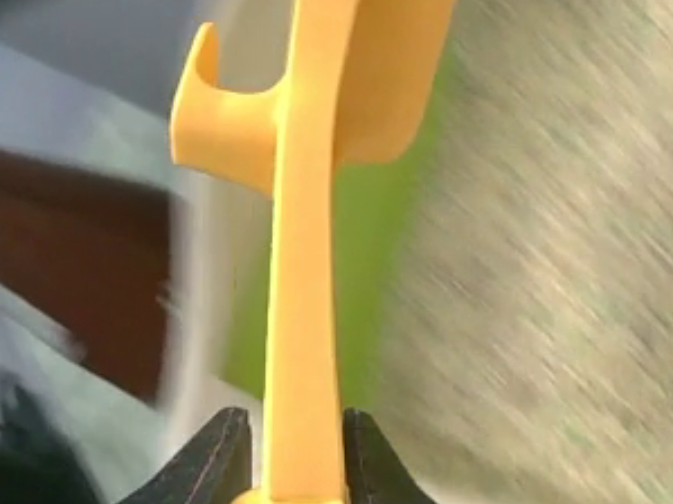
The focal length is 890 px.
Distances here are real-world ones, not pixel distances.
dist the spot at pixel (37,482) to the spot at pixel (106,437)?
5.5 centimeters
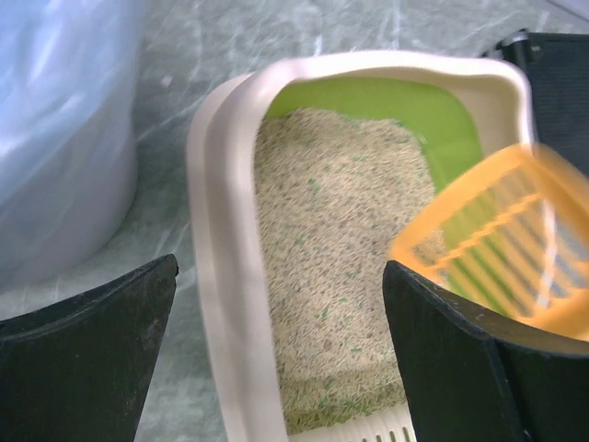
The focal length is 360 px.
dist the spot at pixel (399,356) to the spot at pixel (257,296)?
9.8 centimeters
